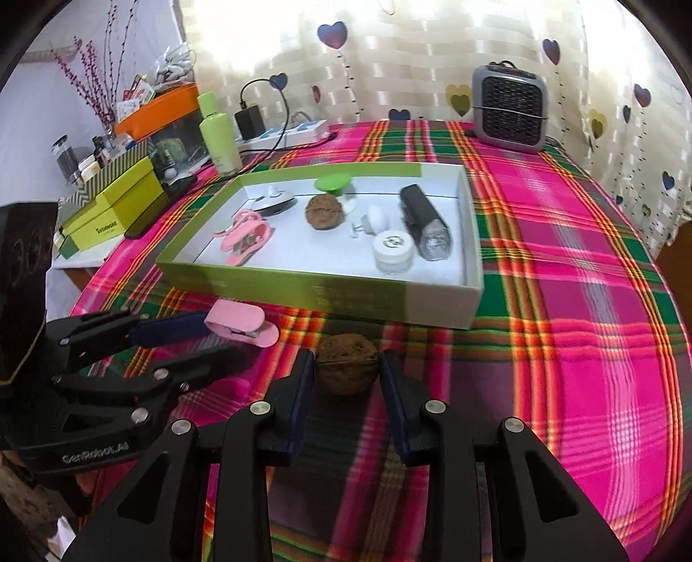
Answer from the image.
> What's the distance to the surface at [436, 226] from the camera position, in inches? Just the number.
6.2
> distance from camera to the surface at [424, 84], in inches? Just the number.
15.9
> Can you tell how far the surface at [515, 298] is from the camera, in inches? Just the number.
5.6
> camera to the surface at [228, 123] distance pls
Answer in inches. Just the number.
13.3
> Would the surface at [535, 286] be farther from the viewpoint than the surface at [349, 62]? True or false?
false
